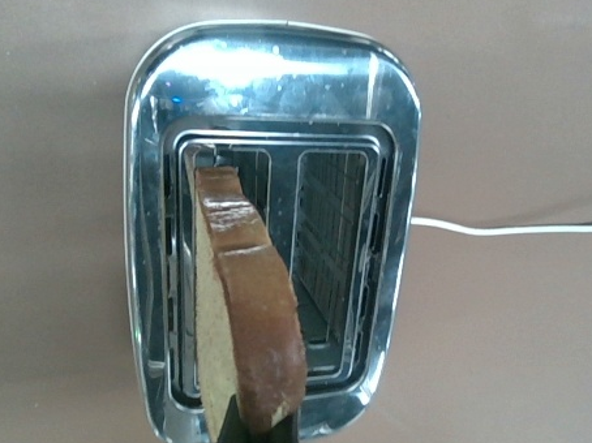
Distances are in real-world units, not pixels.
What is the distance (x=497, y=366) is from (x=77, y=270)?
18.95 inches

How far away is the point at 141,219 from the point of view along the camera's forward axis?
0.814 feet

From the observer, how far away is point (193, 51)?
230 millimetres

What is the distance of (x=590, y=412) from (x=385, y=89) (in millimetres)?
643

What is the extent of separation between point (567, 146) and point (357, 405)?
369 millimetres

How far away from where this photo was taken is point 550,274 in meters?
0.572

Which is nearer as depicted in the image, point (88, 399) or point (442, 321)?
point (88, 399)

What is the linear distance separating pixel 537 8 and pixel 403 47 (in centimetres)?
13.6

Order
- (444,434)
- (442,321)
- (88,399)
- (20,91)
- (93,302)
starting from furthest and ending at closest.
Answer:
(444,434) → (442,321) → (88,399) → (93,302) → (20,91)

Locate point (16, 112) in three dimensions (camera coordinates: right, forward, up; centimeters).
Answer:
(-20.9, 38.0, 8.1)

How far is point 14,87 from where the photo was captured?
0.375 metres

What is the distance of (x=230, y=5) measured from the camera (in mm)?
395

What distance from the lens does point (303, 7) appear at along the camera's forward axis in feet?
1.343

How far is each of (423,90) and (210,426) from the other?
1.178ft

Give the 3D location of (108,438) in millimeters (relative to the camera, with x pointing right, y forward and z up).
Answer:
(-186, 491, -216)

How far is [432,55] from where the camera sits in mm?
451

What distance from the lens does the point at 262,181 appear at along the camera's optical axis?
0.861 feet

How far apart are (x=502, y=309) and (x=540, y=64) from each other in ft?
0.871

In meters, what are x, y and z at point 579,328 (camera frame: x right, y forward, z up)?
(0.352, 0.614, -0.134)

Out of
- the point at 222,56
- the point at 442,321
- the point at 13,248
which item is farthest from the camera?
the point at 442,321

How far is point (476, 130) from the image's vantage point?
1.597 feet

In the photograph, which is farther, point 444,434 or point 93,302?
point 444,434

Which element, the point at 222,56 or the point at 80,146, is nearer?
the point at 222,56
